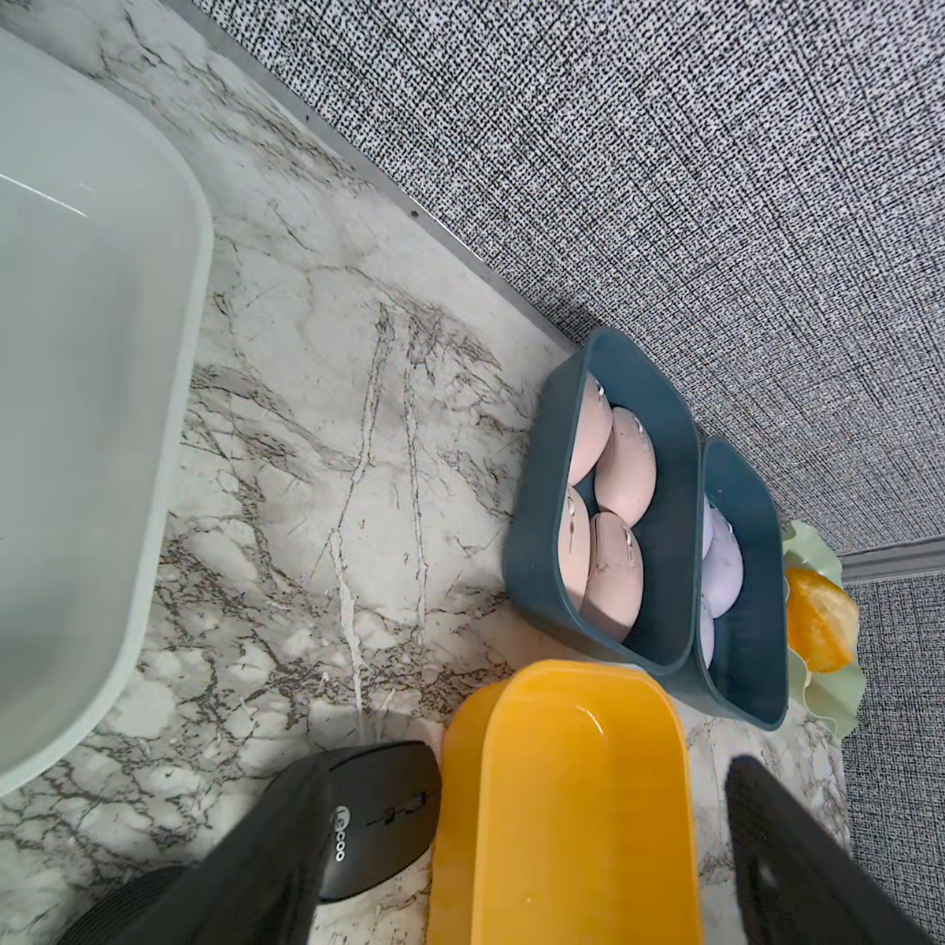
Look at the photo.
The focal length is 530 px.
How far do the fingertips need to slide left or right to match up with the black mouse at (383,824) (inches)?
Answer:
left 2.4
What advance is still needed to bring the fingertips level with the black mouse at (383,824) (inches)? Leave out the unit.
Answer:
3.5
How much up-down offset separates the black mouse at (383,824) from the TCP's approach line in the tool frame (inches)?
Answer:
down 6.1
